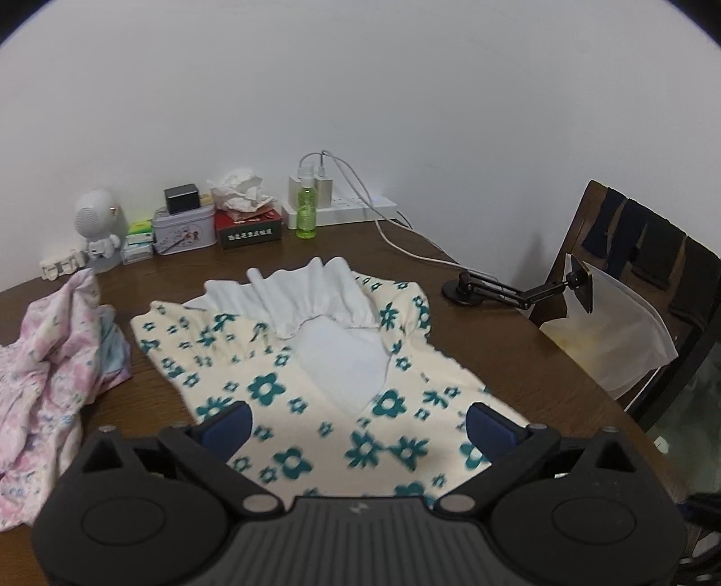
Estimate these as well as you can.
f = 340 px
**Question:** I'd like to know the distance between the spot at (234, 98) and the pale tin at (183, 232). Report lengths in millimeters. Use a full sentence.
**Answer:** Taking depth into account, the spot at (234, 98) and the pale tin at (183, 232) are 240 millimetres apart.

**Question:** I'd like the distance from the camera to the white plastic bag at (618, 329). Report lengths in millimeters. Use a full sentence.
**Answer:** Looking through the camera, the white plastic bag at (618, 329) is about 513 millimetres away.

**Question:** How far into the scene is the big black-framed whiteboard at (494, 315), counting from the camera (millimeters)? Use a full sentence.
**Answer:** I can't see the big black-framed whiteboard here.

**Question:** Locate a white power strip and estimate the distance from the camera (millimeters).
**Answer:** (356, 207), 606 millimetres

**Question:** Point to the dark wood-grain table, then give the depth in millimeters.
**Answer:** (451, 324), 392 millimetres

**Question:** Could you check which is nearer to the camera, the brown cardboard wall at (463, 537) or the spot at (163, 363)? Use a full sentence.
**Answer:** This image doesn't seem to have a brown cardboard wall in it.

